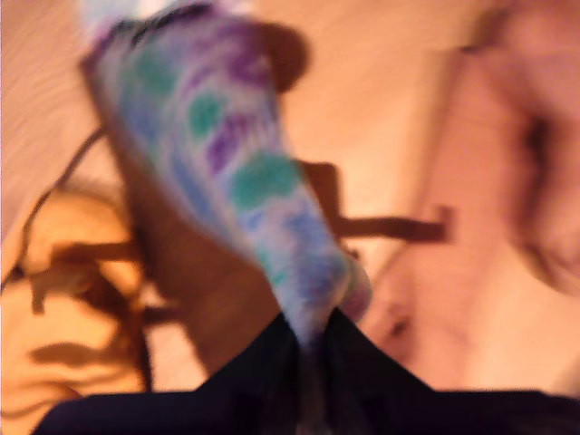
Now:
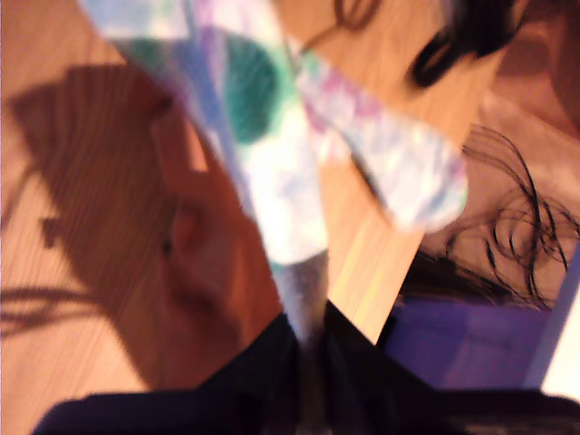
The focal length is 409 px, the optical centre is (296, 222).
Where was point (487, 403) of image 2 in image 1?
on the gripper
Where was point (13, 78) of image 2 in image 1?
out of view
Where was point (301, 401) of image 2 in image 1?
on the gripper
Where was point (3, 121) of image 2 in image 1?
out of view
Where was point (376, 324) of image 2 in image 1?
out of view
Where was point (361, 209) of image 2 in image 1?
out of view
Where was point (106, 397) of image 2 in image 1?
on the gripper
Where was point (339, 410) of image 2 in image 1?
on the gripper
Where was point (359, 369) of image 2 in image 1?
on the gripper
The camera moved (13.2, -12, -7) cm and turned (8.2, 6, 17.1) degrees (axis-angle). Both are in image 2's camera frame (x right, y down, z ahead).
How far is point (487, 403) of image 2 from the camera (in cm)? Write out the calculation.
Same point in image 1: it moves with the camera, so can't triangulate
Depth by eye ≈ 5.5 cm
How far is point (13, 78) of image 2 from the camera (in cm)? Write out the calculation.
Same point in image 1: out of view, so can't triangulate
Depth by eye ≈ 28.9 cm
